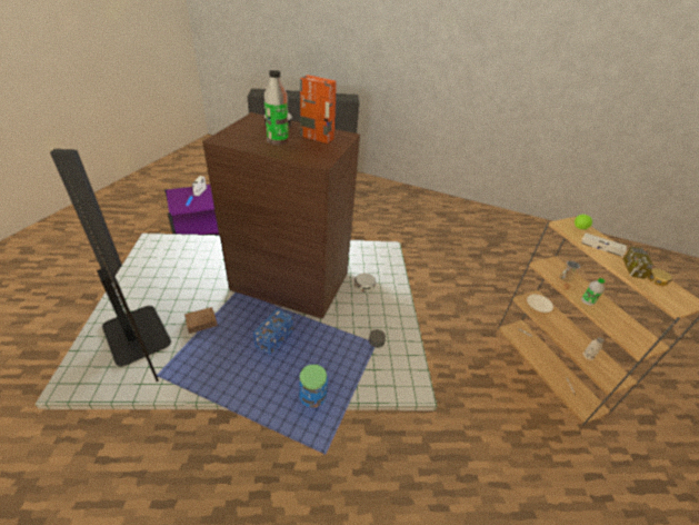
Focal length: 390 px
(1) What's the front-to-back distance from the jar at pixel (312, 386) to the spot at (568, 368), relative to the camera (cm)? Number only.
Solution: 131
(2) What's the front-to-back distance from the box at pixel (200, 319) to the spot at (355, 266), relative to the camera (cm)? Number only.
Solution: 32
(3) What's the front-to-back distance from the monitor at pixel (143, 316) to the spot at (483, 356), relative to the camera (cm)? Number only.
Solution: 108
